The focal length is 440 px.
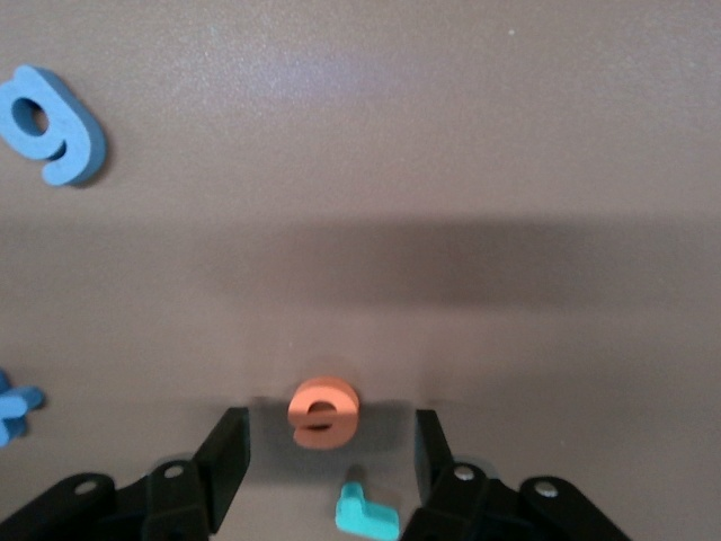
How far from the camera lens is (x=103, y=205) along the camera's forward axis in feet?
0.48

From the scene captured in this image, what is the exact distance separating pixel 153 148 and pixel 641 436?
0.20 metres

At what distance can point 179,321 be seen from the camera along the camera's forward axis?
157 mm

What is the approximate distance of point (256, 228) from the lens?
5.81 inches

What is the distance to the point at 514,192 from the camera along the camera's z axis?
0.465ft

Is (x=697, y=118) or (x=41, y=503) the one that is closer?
(x=41, y=503)

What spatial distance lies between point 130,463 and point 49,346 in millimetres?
56

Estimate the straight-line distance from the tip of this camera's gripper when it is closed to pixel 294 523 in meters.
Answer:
0.05

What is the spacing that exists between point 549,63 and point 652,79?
0.03m

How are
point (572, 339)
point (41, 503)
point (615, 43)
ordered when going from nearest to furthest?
point (41, 503) → point (615, 43) → point (572, 339)

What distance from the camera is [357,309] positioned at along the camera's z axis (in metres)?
0.15

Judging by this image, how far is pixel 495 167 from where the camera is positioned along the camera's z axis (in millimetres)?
140

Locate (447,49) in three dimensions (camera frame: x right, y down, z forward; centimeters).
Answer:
(2.6, -6.8, 13.2)

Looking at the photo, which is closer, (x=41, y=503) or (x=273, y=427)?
(x=41, y=503)

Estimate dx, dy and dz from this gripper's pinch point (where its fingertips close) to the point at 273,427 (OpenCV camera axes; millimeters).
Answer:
(-24, 0, 3)

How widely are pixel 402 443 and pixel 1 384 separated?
15.4cm

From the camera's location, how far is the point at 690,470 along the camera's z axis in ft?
0.54

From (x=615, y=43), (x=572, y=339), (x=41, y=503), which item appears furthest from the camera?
(x=572, y=339)

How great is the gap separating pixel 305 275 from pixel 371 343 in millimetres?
34

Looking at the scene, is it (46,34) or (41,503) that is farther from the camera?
(46,34)

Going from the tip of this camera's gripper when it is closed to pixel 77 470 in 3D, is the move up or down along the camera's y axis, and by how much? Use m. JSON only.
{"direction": "down", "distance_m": 0.020}

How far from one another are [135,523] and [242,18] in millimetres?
141

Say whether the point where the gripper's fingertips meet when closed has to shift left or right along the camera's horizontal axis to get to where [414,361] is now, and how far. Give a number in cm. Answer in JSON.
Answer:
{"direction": "right", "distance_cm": 2.9}

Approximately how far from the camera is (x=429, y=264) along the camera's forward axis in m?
0.15

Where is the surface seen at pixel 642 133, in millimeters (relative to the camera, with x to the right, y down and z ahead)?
(88, -44, 136)

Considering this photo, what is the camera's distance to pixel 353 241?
0.15 meters

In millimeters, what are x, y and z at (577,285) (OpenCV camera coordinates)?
(73, 5, 149)
